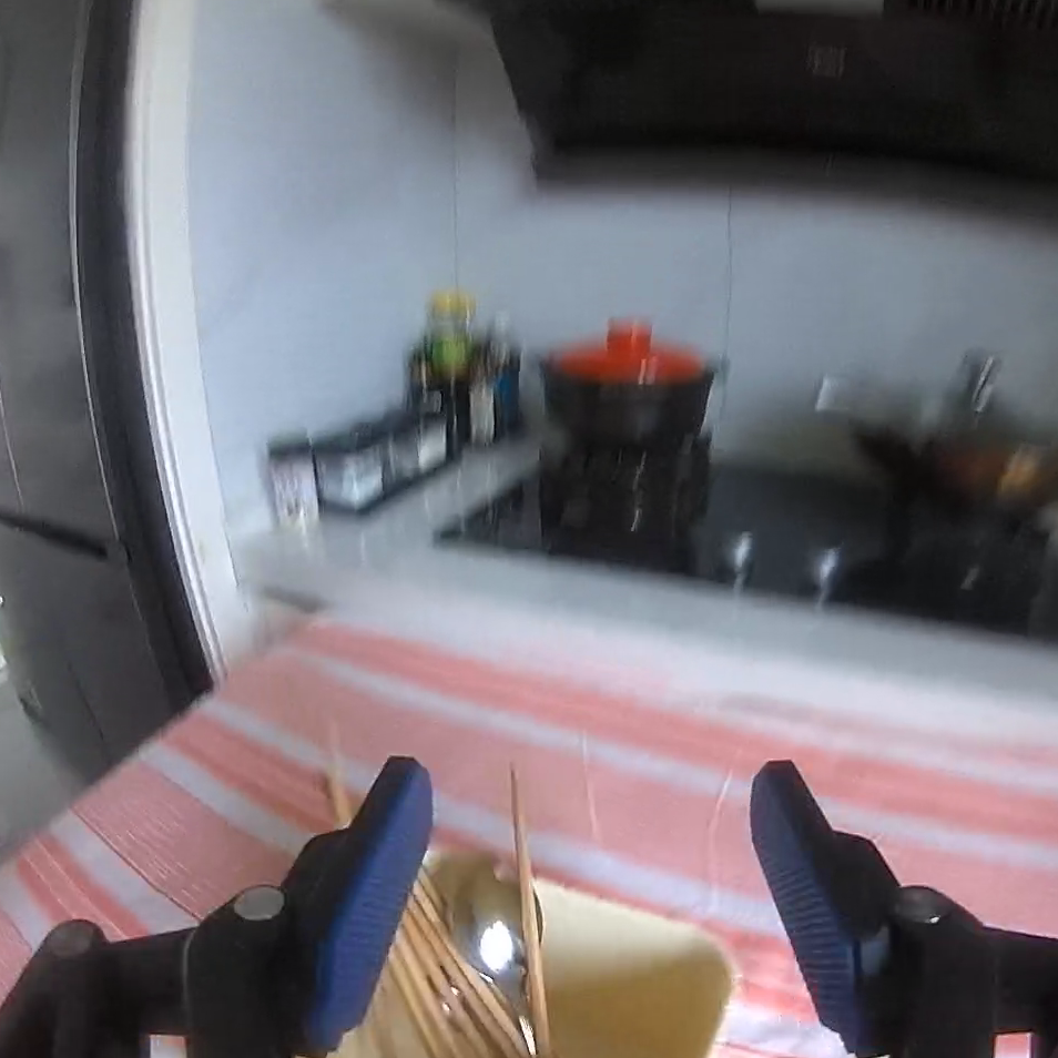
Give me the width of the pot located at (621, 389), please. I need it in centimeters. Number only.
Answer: 20.1
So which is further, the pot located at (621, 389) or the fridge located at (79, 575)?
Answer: fridge
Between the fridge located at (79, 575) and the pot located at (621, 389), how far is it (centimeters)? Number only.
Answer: 89.4
